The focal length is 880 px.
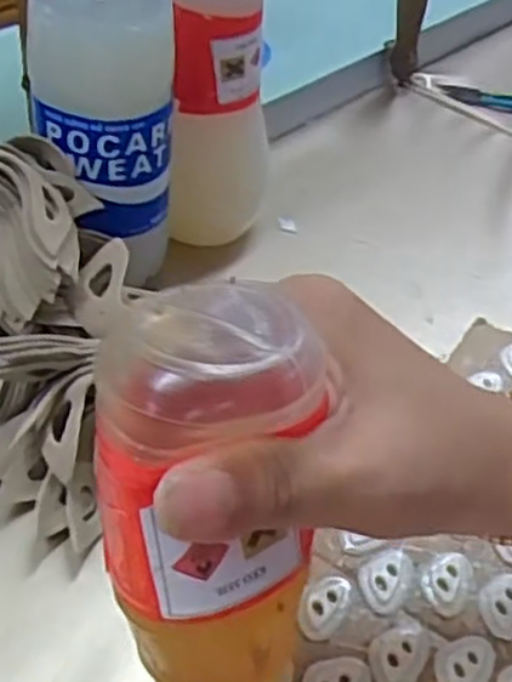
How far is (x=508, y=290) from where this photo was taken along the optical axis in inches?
19.23

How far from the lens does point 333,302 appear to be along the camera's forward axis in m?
0.232

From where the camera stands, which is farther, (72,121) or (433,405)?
(72,121)

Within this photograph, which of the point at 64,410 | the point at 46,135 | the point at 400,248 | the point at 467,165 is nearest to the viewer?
the point at 64,410

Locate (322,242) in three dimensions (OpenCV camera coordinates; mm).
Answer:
(38, -57, 505)

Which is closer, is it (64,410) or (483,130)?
(64,410)

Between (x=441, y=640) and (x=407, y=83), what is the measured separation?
46.2 cm

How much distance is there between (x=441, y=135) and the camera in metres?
0.619

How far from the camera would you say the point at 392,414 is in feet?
0.718

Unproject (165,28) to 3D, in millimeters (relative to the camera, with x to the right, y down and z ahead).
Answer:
(-39, -136, 378)

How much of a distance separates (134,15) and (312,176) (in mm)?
210

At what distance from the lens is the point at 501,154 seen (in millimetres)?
603

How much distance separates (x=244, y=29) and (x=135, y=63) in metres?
0.068

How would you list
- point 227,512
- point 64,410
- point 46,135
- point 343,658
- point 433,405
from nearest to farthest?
point 227,512, point 433,405, point 343,658, point 64,410, point 46,135

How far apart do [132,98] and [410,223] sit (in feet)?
0.687

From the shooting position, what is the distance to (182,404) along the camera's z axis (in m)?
0.183

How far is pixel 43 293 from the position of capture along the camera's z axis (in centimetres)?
35.8

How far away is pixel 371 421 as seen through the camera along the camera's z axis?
21.5cm

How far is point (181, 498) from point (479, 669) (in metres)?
0.164

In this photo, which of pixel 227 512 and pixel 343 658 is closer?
pixel 227 512

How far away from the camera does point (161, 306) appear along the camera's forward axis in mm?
202

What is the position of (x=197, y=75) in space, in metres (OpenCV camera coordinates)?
(-0.029, -0.129, 0.422)
